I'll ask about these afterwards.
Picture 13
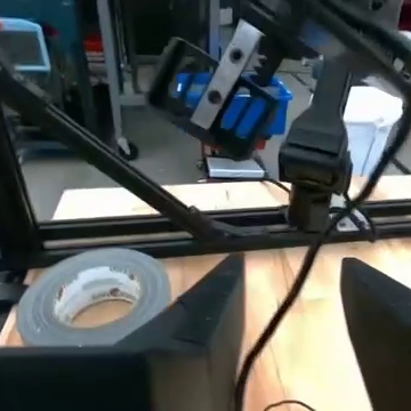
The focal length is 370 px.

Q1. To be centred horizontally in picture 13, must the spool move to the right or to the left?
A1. Right

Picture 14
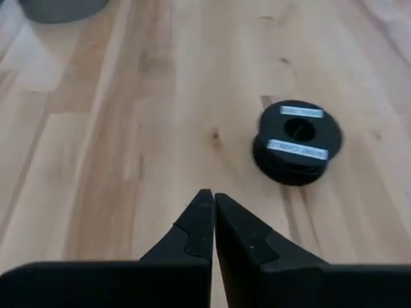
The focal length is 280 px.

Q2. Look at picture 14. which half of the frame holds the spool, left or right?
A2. Right

